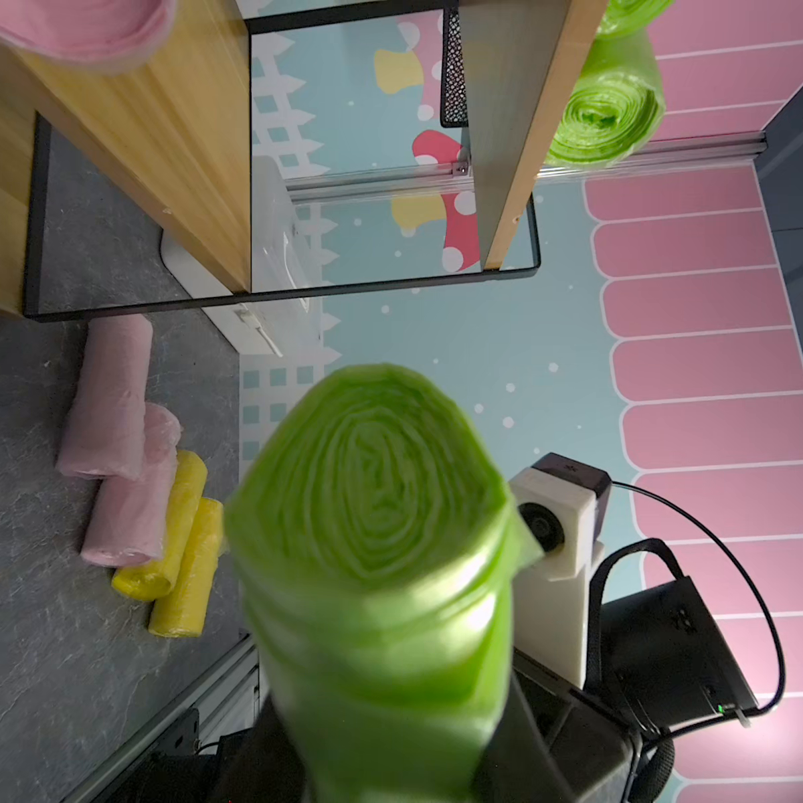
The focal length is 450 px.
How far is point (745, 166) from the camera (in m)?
0.797
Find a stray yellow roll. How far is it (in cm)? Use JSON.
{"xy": [178, 614], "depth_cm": 43.3}
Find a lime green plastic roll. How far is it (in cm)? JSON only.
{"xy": [615, 110], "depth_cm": 18.9}
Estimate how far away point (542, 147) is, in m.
0.176
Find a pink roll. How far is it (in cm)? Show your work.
Pixel: (102, 444)
Opposite edges: (99, 477), (110, 317)
Apparent size = √((110 - 99)² + (477 - 317)²) = 160 px
True size ≈ 12.8 cm
Distance from the camera = focal length · true size / apparent size = 450 · 12.8 / 160 = 36.0 cm
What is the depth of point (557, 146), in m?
0.203
